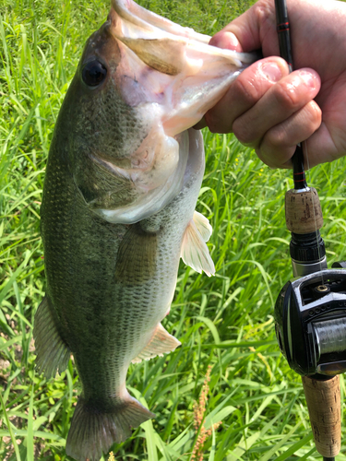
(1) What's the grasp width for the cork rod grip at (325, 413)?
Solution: approx. 27 millimetres
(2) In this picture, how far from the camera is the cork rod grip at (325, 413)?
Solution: approx. 528 millimetres
